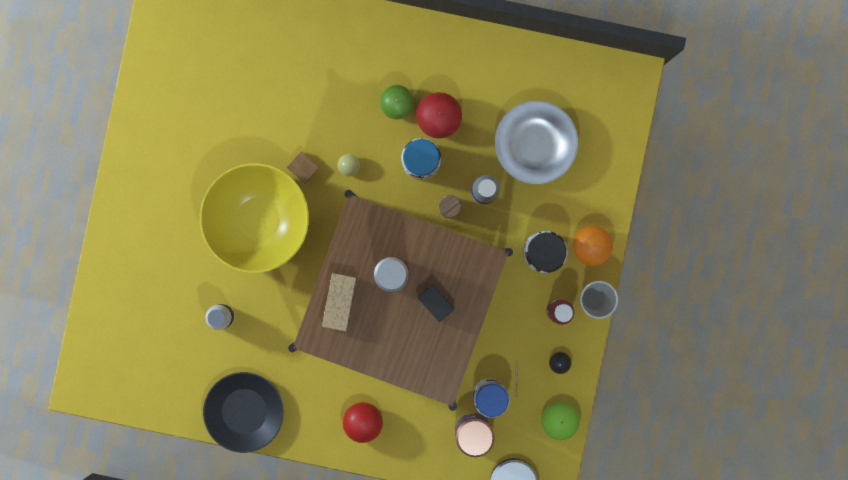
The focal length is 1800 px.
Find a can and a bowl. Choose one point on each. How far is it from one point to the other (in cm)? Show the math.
Can: pixel (391, 274), depth ≈ 275.1 cm
Bowl: pixel (536, 142), depth ≈ 319.5 cm
Offset across the image ≈ 33.7 cm
Depth offset = 319.5 − 275.1 = 44.4 cm
Straight-line distance = √(offset across the image² + depth offset²) = √(33.7² + 44.4²) = 55.7 cm
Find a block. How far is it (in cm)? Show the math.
Position in the image: (435, 303)
Edges: (425, 291), (446, 315)
Size in the image = √((446 − 425)² + (315 − 291)²) = 32 px
Physical size ≈ 5.1 cm
Distance from the camera = focal length × physical size / size in the image = 1800 × 5.1 / 32 = 286.9 cm
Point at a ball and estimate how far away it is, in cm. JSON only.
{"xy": [348, 165], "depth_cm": 315.8}
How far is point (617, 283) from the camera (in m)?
3.20
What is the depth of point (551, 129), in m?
3.19
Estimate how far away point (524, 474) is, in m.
3.16
